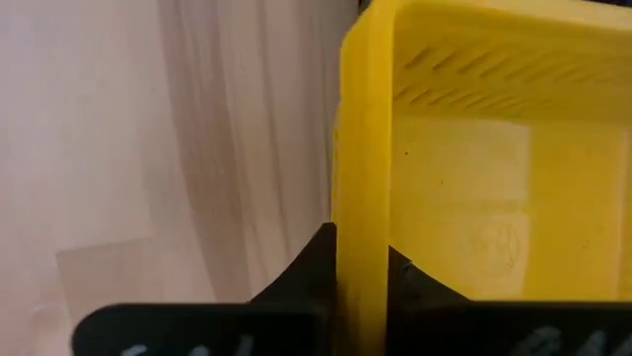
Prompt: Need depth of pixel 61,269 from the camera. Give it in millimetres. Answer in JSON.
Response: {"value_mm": 163}

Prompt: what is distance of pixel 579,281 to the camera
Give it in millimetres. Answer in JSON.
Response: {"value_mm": 156}

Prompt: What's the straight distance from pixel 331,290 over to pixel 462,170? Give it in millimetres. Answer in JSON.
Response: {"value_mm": 98}

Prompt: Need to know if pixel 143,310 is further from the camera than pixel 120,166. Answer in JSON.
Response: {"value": false}

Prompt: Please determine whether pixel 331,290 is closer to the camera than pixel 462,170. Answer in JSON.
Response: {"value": true}

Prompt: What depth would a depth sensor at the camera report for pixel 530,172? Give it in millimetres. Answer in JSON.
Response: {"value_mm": 145}

